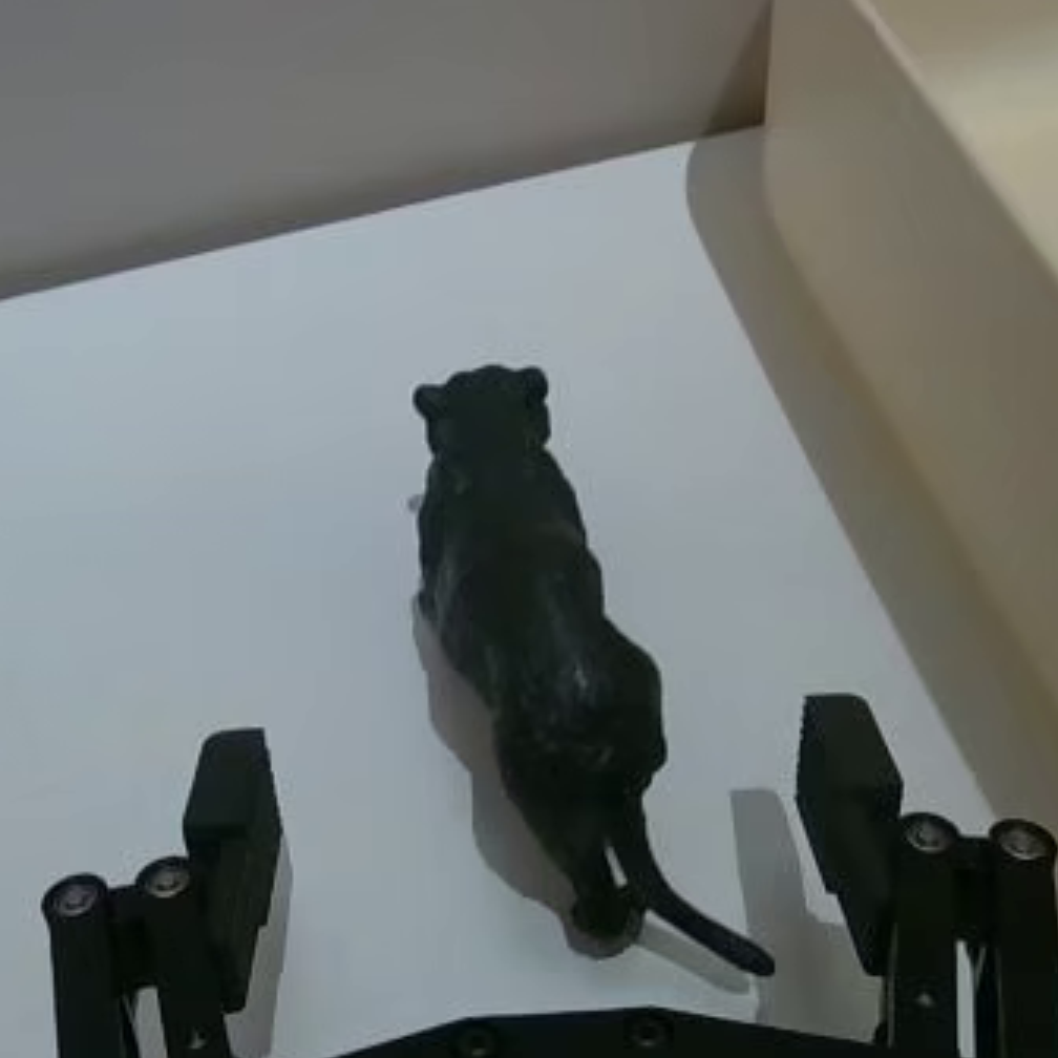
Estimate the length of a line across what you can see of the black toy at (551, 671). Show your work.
Real span ≈ 9.0 cm
Opposite edges: (440, 385), (645, 914)
Span in pixels = √((645 − 440)² + (914 − 385)²) = 567 px
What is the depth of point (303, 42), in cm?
23.3
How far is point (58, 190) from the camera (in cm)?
24.3
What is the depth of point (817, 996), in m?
0.185
